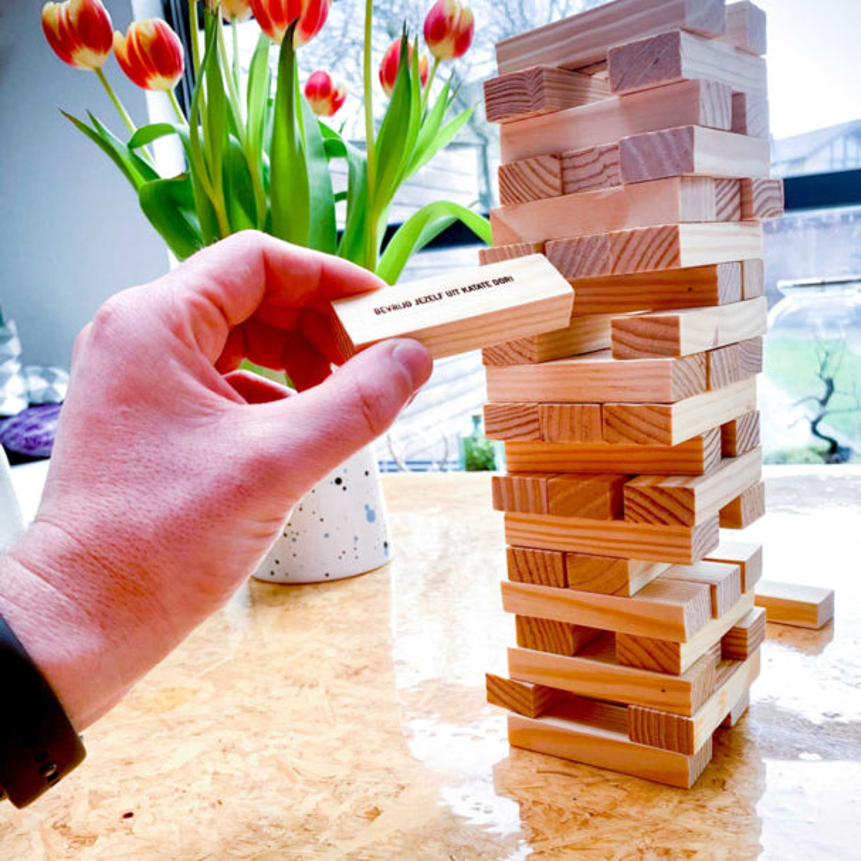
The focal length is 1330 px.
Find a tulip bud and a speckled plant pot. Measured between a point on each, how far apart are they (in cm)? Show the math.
Tulip bud: pixel (151, 54), depth ≈ 91.1 cm
Speckled plant pot: pixel (334, 528), depth ≈ 96.8 cm
Difference in the image plane ≈ 35.1 cm
Depth difference = 96.8 - 91.1 = 5.7 cm
Total distance = √(difference in the image plane² + depth difference²) = √(35.1² + 5.7²) = 35.6 cm
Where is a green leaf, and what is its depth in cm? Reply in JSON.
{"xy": [426, 233], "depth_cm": 103.9}
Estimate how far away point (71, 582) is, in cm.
56.5
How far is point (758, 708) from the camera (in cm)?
72.5
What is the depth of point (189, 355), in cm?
58.9
